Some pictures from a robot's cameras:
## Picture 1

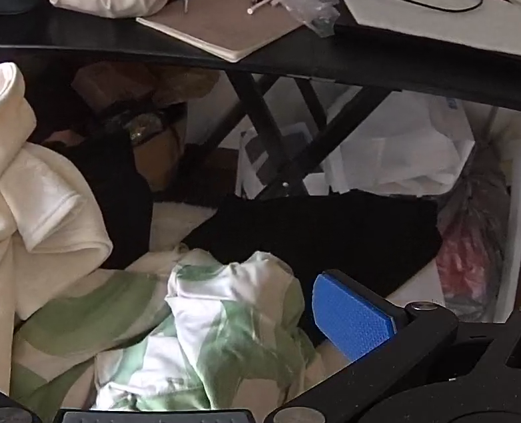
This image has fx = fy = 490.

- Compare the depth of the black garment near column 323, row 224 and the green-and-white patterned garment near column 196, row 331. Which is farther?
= black garment
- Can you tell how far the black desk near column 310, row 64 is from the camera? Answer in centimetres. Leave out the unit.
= 60.6
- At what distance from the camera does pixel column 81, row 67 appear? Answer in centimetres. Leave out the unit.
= 97.1
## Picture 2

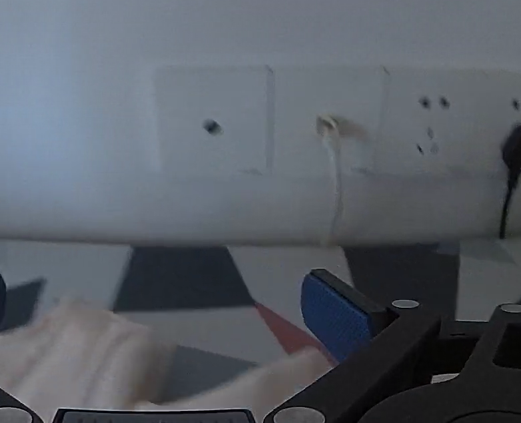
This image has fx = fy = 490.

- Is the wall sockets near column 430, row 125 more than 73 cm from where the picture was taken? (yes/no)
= No.
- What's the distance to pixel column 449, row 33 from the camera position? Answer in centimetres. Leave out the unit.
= 33.0
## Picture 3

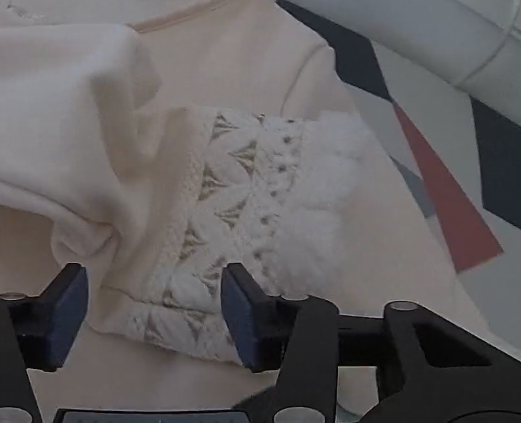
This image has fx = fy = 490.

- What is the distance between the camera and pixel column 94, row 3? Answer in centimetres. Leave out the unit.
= 28.9
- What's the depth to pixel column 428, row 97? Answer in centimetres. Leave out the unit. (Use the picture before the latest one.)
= 35.6
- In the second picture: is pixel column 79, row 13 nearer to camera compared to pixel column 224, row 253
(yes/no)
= Yes.
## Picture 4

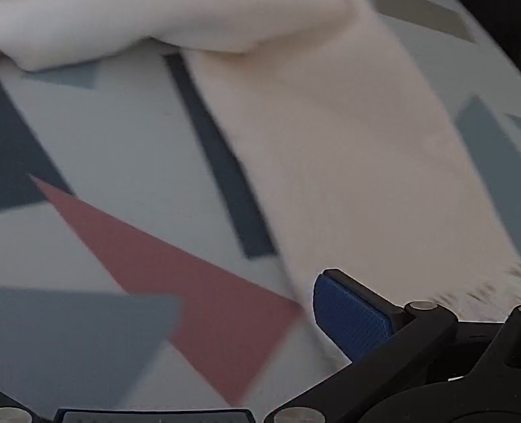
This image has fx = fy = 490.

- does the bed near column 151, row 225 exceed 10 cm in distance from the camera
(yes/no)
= Yes.
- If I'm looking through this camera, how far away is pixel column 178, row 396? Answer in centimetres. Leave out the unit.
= 18.5
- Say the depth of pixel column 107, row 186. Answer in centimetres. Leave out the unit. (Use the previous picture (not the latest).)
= 15.8
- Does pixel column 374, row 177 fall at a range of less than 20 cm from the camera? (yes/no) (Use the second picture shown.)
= No.
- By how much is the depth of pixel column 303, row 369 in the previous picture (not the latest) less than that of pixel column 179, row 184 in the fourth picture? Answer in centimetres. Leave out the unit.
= 16.5
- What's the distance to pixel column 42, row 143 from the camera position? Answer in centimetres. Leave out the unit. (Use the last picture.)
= 23.9
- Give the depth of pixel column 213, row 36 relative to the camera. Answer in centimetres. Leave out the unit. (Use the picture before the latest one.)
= 28.9
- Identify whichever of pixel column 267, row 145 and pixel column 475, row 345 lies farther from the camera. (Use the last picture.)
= pixel column 267, row 145
